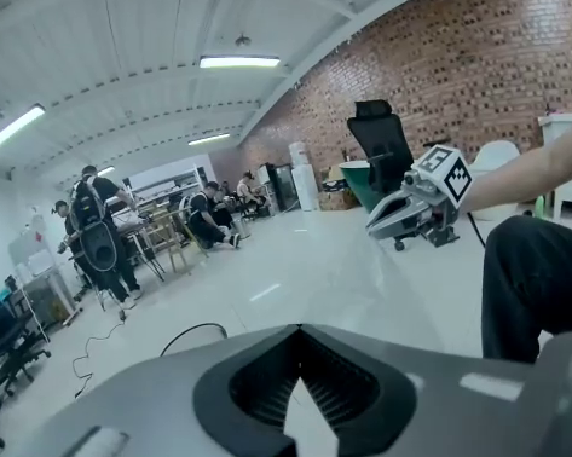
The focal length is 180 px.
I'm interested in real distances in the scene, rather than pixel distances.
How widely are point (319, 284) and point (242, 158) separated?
19.595 ft

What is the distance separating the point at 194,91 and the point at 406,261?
435.4cm

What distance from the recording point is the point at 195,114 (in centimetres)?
362.2

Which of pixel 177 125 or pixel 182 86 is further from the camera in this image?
pixel 177 125

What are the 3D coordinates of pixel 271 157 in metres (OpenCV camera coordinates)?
(-0.393, -1.854, 4.647)

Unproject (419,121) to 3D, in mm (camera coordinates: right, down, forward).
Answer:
(1516, -1285, 1656)

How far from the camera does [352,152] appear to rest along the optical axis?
8.604 feet

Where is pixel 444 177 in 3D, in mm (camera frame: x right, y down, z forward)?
(221, -77, 201)

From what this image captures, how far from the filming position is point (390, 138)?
1279 millimetres

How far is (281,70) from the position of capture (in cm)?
291.4

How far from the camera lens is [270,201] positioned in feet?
14.812

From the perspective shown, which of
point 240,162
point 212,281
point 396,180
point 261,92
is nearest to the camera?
point 396,180

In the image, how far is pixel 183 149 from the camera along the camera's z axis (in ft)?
16.438

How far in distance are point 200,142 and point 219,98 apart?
1.484 m

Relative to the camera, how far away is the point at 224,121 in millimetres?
4774

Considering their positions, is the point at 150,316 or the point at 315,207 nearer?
the point at 150,316

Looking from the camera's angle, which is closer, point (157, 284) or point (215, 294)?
point (215, 294)

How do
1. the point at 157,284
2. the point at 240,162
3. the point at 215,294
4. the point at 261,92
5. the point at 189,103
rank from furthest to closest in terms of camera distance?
the point at 240,162 > the point at 261,92 > the point at 189,103 > the point at 157,284 > the point at 215,294

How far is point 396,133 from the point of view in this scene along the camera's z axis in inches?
50.56

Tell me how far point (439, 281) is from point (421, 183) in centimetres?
75.0

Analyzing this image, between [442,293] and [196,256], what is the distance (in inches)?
111.47

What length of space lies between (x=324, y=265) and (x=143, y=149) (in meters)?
5.862

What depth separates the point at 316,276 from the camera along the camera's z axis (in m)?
1.128
